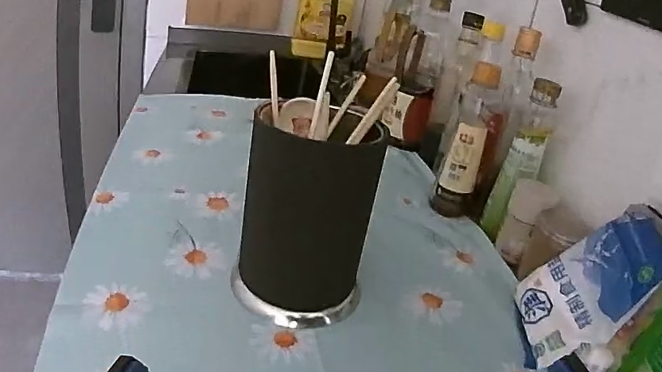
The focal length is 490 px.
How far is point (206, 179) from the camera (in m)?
0.598
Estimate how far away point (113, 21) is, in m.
1.153
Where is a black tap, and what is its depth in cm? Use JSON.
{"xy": [332, 36], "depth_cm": 117.9}
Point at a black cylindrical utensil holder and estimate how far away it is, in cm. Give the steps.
Location: (310, 194)
Opposite edges: (245, 202), (370, 216)
Apparent span = √((370 − 245)² + (216 − 202)²) = 126 px
Real span ≈ 9.9 cm
Distance from the camera = focal length × real span / apparent span = 490 × 9.9 / 126 = 38.5 cm
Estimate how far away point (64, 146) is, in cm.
131.1
